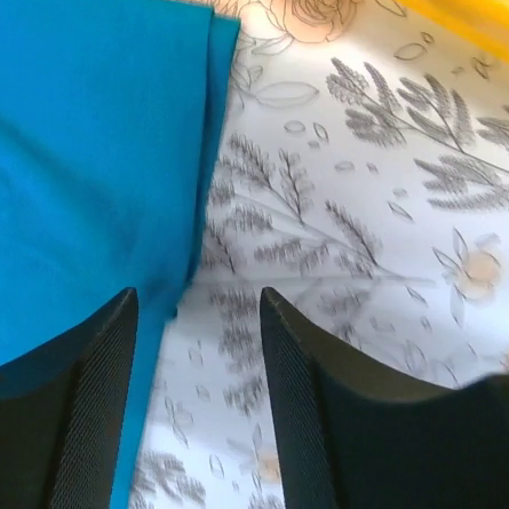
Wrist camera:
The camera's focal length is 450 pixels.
Could you tell me how far to the left or right the teal fabric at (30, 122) is from the fingers? A rough figure will do. Use a full sentence. To be in line with the teal fabric, the fingertips should slide 61 mm left.
How far in front of the end effector tip, along its axis, is the teal fabric? A rough figure will do. Use a full sentence. Along the gripper's pointing direction, the teal fabric lies ahead of the fingertips by 55 mm.
